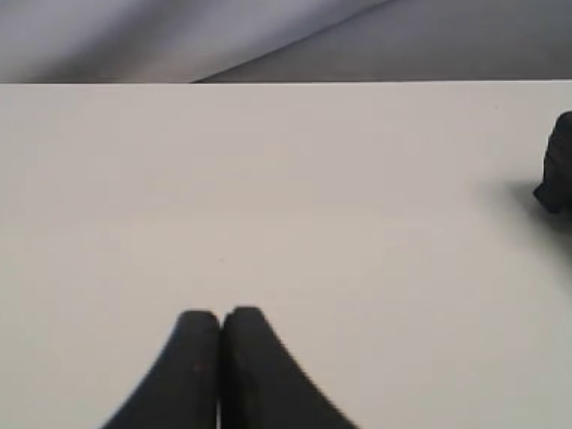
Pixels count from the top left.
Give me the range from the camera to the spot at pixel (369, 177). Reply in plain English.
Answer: In camera coordinates, the spot at pixel (369, 177) has a depth of 53.9 cm.
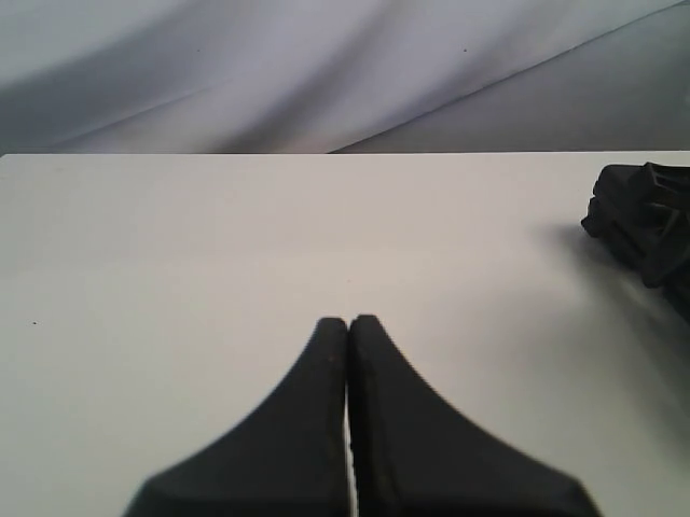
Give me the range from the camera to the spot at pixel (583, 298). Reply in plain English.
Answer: In camera coordinates, the spot at pixel (583, 298) has a depth of 42.5 cm.
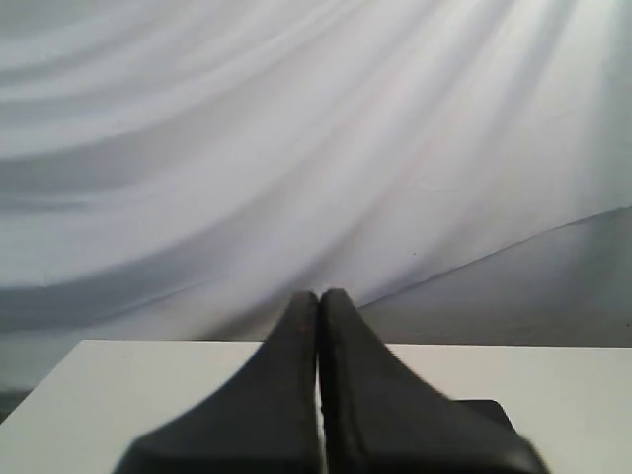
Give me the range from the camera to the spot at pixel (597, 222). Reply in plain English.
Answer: In camera coordinates, the spot at pixel (597, 222) has a depth of 104.6 cm.
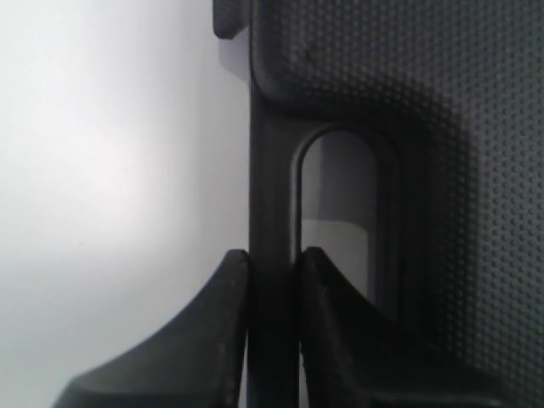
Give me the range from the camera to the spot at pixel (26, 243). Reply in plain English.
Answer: In camera coordinates, the spot at pixel (26, 243) has a depth of 14.9 cm.
